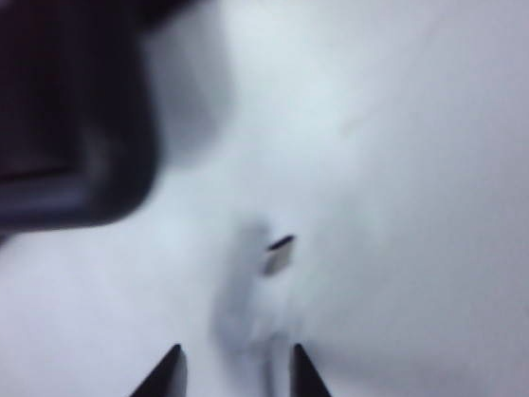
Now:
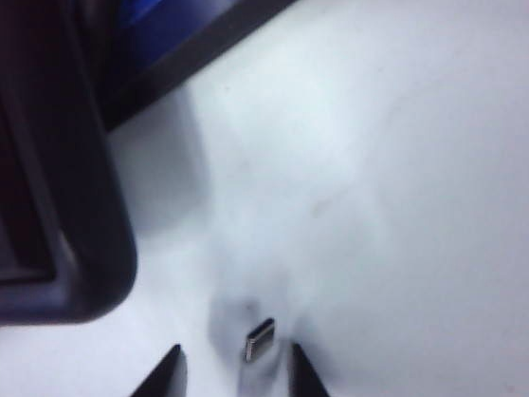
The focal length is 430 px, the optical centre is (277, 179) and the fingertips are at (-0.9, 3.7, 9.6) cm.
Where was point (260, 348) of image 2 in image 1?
[278, 263]
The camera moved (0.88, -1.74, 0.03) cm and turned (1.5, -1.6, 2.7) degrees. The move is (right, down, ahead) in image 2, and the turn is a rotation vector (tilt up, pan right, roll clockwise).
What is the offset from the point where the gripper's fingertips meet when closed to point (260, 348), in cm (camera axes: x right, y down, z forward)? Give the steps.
In image 1: (278, 263)
Lens distortion: small
With the camera's turn undone = (278, 263) rotated by (-1.5, 1.6, -2.7) degrees = (294, 274)
Shift in y = 274 - 348 = -74 px
Pixels from centre = 274 - 179 = 95 px
Depth = (focal length · move down - pixels from centre · move ahead) / shift = (430 · (-1.74) - 95 · 0.03) / (-74) = (-748.2 - 2.85) / (-74) = -751.05 / (-74) = 10.1 cm
Right of the camera = (x - centre x) · depth / focal length = (260 - 277) · 10.1 / 430 = -0.4 cm
Down from the camera = (y - centre y) · depth / focal length = (348 - 179) · 10.1 / 430 = 4.0 cm
Offset = (right, down, depth) - fingertips = (-0.4, 4.0, 10.1) - (-0.9, 3.7, 9.6) = (0.5, 0.3, 0.5) cm
If I closed now, would that point be between the fingertips? yes
